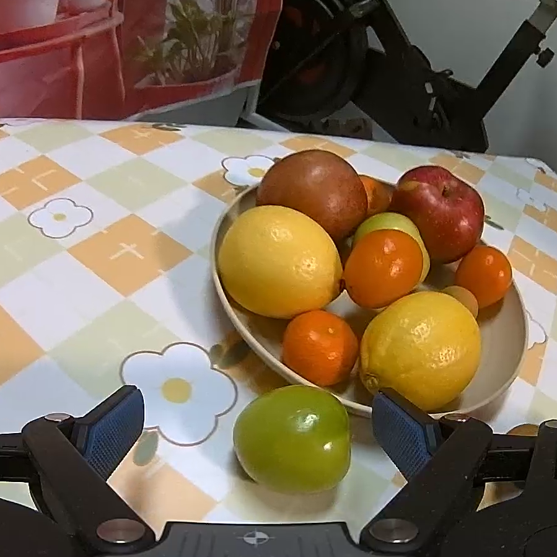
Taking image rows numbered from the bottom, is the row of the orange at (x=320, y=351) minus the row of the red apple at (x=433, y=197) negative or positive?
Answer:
Negative.
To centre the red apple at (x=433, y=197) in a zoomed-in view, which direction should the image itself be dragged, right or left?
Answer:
Left.
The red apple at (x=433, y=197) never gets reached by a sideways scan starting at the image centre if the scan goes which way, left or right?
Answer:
Left.
